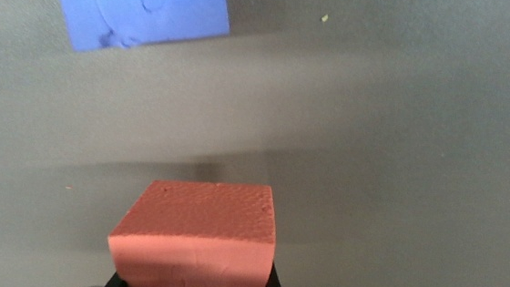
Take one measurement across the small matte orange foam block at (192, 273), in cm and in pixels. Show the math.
Actual size ≈ 5.5 cm
Edges: (117, 273), (269, 273)
Apparent size = 269 - 117 = 152 px
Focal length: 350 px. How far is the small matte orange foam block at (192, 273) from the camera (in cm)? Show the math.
Distance from the camera = focal length × actual size / apparent size = 350 × 5.5 / 152 = 12.7 cm
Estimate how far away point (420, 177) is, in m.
0.218
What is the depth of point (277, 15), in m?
0.185
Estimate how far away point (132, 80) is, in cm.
19.9
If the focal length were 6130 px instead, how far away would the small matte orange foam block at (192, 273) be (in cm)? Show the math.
Distance from the camera = focal length × actual size / apparent size = 6130 × 5.5 / 152 = 221.8 cm
